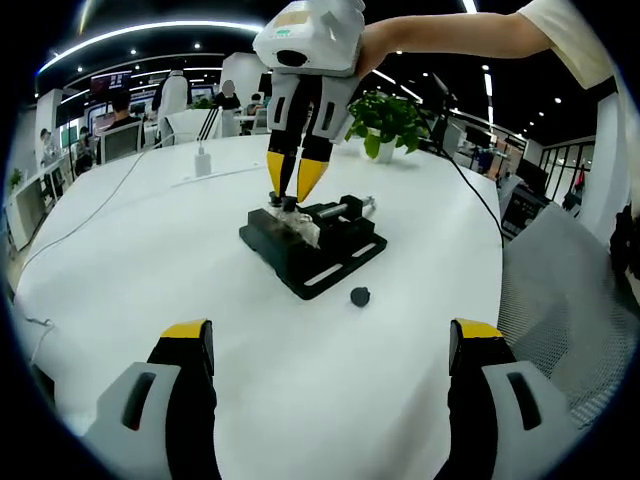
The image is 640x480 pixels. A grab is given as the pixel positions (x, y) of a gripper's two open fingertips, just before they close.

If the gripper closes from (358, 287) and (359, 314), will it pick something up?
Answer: Yes

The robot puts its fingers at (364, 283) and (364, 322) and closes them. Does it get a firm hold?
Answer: Yes

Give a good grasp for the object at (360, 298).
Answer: [[331, 299], [384, 299]]

